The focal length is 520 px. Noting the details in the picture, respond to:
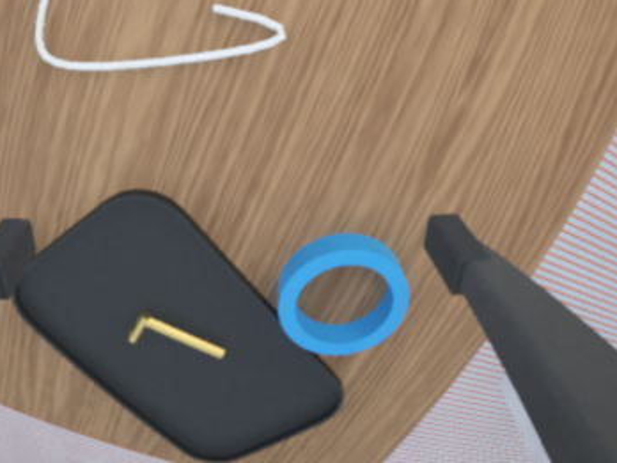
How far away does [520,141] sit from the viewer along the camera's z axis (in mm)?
370

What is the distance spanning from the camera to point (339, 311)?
0.428m

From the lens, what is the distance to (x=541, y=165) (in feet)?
1.254

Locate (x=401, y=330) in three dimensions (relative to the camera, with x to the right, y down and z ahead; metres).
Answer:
(0.082, 0.087, 0.446)

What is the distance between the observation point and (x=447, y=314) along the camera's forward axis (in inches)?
17.45

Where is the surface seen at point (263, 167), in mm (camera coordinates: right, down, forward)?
(-31, -44, 359)

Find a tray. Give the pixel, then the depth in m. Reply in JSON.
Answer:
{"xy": [190, 297], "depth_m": 0.404}

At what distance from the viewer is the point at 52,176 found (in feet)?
1.133

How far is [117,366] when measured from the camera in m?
0.436

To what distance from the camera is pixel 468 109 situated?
353 mm

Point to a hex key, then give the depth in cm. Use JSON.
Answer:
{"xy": [172, 332], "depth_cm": 41.2}

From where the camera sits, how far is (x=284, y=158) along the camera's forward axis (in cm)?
35.8
